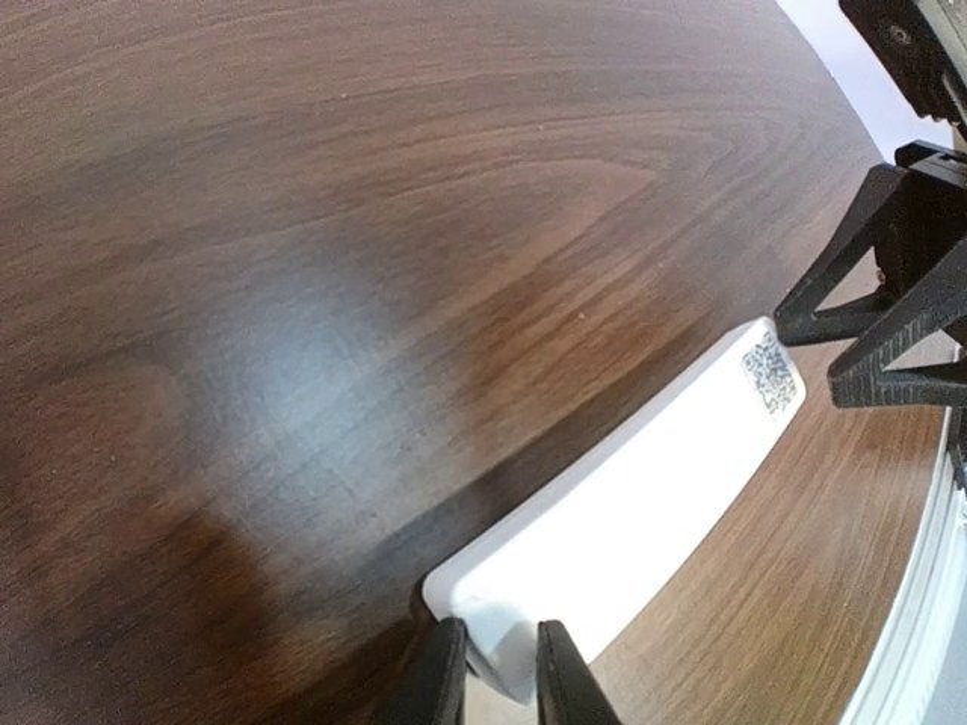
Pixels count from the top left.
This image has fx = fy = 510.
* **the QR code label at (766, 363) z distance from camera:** 6.0 inches
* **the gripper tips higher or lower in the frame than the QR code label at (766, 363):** lower
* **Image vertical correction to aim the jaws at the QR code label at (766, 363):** up
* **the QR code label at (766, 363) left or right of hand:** right
